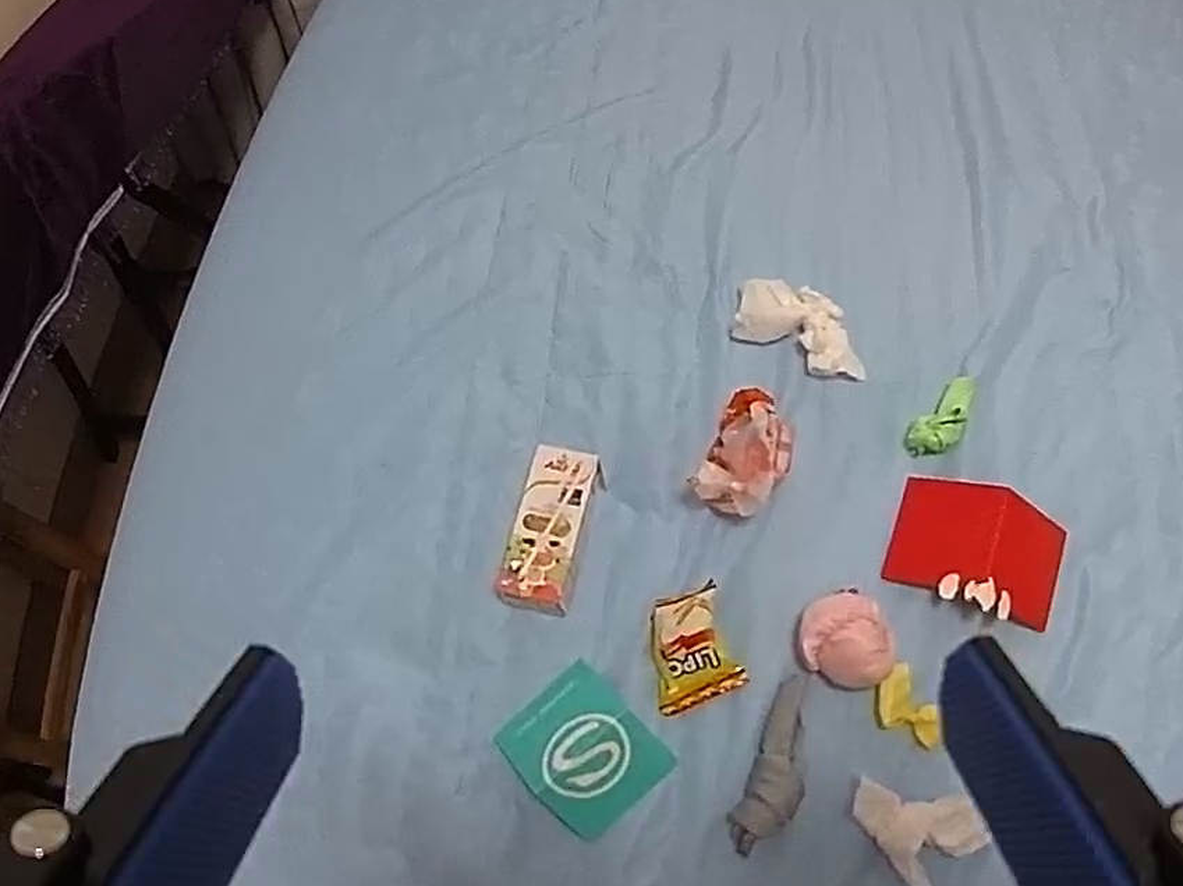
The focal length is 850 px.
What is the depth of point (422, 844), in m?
0.547
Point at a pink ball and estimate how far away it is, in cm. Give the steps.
Position in the image: (845, 638)
Opposite edges: (801, 665), (887, 622)
Span in pixels = sqrt((887 - 801)^2 + (665 - 622)^2) = 96 px
Physical span: about 6.7 cm
Depth = focal length * physical span / span in pixels = 850 * 6.7 / 96 = 59.3 cm
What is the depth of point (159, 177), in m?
1.005
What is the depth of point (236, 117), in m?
1.309
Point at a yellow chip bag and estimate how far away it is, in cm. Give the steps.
Position in the image: (694, 649)
Opposite edges: (670, 598), (706, 704)
Span in pixels = sqrt((706 - 670)^2 + (704 - 598)^2) = 112 px
Physical span: about 8.0 cm
Depth = focal length * physical span / span in pixels = 850 * 8.0 / 112 = 60.7 cm
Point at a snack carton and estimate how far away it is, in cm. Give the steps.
Position in the image: (548, 548)
Opposite edges: (527, 606), (568, 449)
Span in pixels = sqrt((568 - 527)^2 + (606 - 449)^2) = 162 px
Physical span: about 12.0 cm
Depth = focal length * physical span / span in pixels = 850 * 12.0 / 162 = 63.0 cm
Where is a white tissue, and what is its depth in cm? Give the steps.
Position in the image: (799, 325)
Opposite edges: (738, 298), (857, 353)
Span in pixels = sqrt((857 - 738)^2 + (353 - 298)^2) = 131 px
Physical span: about 10.7 cm
Depth = focal length * physical span / span in pixels = 850 * 10.7 / 131 = 69.4 cm
